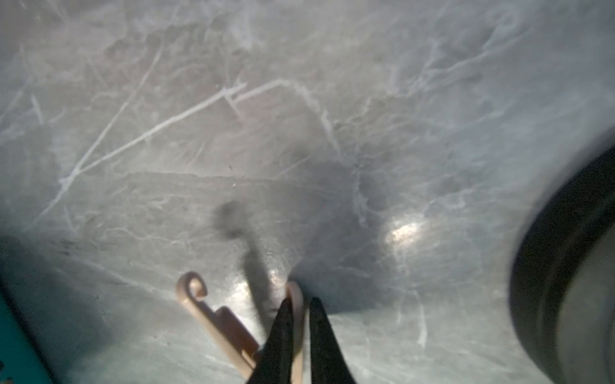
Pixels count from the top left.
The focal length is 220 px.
- Could you estimate how far the spot at pixel (369, 18) is from the camera (cm)? Answer in a sentence.
- The estimated depth of the spot at pixel (369, 18) from the camera is 7.0 centimetres.
- For the spot at pixel (71, 283) and the spot at pixel (300, 139), which is farther from the camera? Answer in a sentence.
- Of the spot at pixel (71, 283) and the spot at pixel (300, 139), the more remote from the camera is the spot at pixel (71, 283).
- Which sits in front relative to the camera, the spot at pixel (464, 348) or the spot at pixel (484, 141)? Answer in a sentence.
- Between the spot at pixel (464, 348) and the spot at pixel (484, 141), the one closer to the camera is the spot at pixel (484, 141).
- distance camera the spot at pixel (490, 268)
Give it in cm. Answer in a sentence.
- The picture puts the spot at pixel (490, 268) at a depth of 8.4 centimetres.
